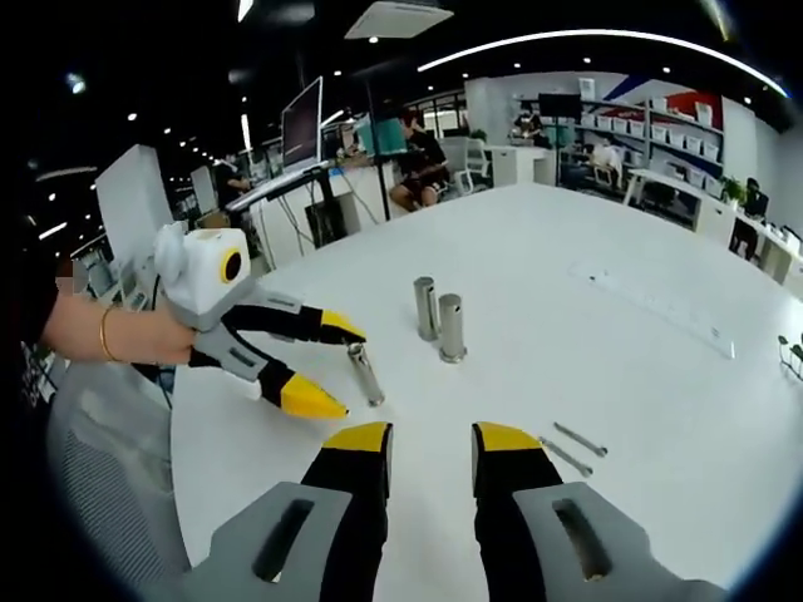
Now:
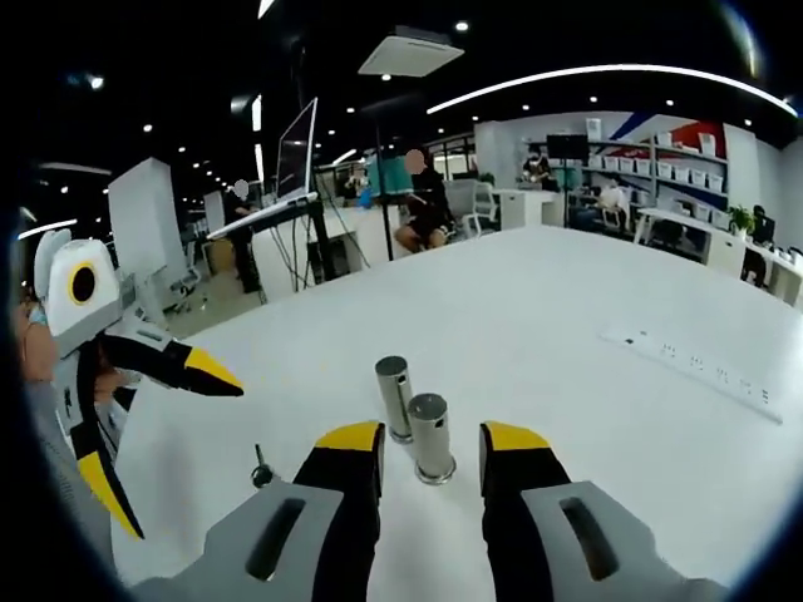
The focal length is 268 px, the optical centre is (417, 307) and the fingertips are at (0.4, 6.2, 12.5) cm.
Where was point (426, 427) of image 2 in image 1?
[448, 314]
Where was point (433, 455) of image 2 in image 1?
[452, 339]
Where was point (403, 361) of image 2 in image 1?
[430, 279]
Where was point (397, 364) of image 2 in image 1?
[426, 281]
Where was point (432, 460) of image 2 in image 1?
[451, 344]
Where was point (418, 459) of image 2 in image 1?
[441, 346]
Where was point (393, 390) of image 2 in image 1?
[424, 298]
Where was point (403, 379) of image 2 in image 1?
[431, 289]
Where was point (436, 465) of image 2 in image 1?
[453, 348]
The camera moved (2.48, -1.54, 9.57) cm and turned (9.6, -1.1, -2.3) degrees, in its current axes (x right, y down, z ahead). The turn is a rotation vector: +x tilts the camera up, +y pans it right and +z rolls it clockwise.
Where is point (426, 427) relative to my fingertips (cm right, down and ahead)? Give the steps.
Match in image 1: (448, 314)
Lens distortion: too large to triangulate
Depth: about 12.0 cm
Right of the camera: about 0.4 cm
Down from the camera: about 5.8 cm
Offset = (right, down, depth) - fingertips = (0.4, 5.8, 12.0) - (0.4, 6.2, 12.5) = (0.0, -0.4, -0.5) cm
Between the fingers? yes
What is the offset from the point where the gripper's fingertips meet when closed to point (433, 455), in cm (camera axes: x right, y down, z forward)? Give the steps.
Match in image 1: (452, 339)
Lens distortion: too large to triangulate
Depth: about 13.1 cm
Right of the camera: about 0.9 cm
Down from the camera: about 8.1 cm
Offset = (right, down, depth) - fingertips = (0.9, 8.1, 13.1) - (0.4, 6.2, 12.5) = (0.5, 1.9, 0.6) cm
Between the fingers? no
